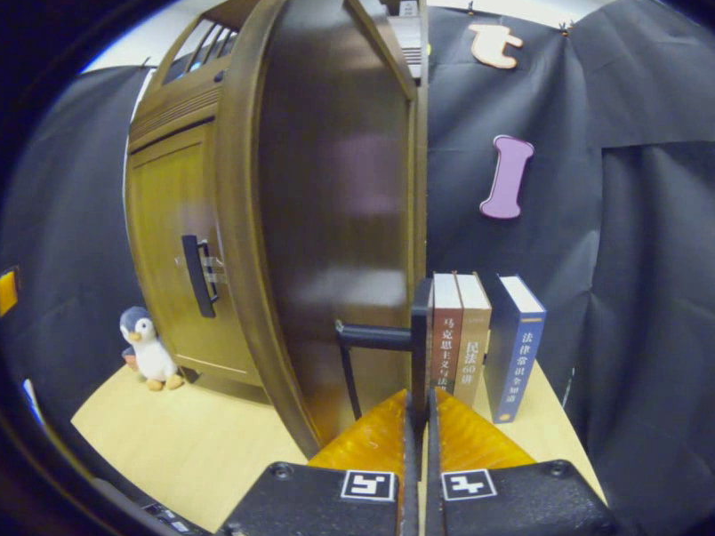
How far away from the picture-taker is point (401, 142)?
0.25m

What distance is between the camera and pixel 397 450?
3.24 inches

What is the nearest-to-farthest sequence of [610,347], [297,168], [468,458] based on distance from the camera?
[468,458] < [297,168] < [610,347]

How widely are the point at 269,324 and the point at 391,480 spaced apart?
72 mm

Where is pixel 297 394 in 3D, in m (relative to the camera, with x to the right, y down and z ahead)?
(-0.029, 0.061, 0.110)

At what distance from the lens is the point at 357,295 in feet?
0.58

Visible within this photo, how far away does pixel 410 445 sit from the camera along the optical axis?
85 mm

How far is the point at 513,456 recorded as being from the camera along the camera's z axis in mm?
64

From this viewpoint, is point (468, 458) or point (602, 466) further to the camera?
point (602, 466)

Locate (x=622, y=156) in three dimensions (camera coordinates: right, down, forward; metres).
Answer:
(0.715, -0.391, 0.471)

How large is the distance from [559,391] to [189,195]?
140.7cm

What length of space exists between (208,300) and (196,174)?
21.2cm

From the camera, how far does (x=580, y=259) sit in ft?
2.37

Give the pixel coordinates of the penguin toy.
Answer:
[146,346]

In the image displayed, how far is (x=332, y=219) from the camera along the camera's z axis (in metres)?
0.14

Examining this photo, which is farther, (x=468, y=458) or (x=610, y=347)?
(x=610, y=347)

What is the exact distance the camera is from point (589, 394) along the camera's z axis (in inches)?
26.61

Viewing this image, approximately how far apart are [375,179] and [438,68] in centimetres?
83.3
